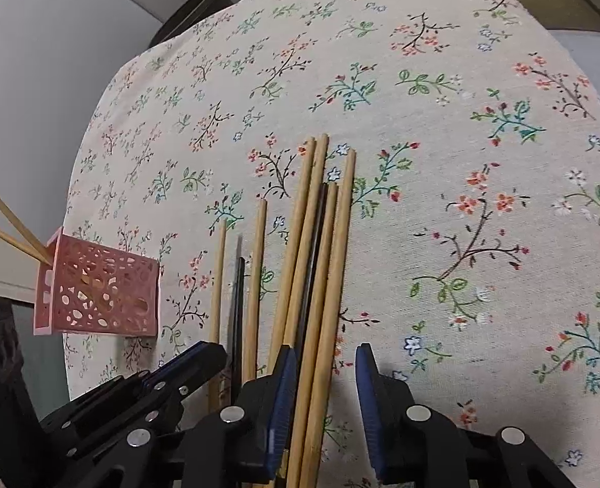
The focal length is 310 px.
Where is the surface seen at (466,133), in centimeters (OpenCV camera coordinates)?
(9.1, -6.4, 14.9)

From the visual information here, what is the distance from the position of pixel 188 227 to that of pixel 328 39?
20.0cm

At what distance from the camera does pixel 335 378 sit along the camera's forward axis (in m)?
0.15

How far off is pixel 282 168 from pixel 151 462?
18.9 centimetres

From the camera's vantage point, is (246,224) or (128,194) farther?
(128,194)

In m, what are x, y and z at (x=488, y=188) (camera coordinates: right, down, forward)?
(0.094, -0.031, 0.135)

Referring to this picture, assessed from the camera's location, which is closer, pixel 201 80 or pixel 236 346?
pixel 236 346

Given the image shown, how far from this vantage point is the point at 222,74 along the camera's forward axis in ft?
0.97

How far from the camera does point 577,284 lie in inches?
3.89

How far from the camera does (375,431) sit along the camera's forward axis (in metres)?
0.07

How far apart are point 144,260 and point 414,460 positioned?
25.3 centimetres

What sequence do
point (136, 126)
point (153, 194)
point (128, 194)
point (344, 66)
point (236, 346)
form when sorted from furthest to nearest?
point (136, 126)
point (128, 194)
point (153, 194)
point (344, 66)
point (236, 346)

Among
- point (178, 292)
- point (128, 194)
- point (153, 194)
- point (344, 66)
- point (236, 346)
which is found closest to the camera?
point (236, 346)

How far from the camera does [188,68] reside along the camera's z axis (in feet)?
1.14

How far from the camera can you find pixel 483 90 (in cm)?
14.9

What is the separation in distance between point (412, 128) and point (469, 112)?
1.44 inches

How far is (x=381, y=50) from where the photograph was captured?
0.20 meters

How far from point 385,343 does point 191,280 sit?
15.6cm

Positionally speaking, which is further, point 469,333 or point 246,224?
point 246,224

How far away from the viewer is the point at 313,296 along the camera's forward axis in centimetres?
16.8

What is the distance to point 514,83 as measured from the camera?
0.14m

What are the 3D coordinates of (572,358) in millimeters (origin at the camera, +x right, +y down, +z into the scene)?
(120, 47, 91)
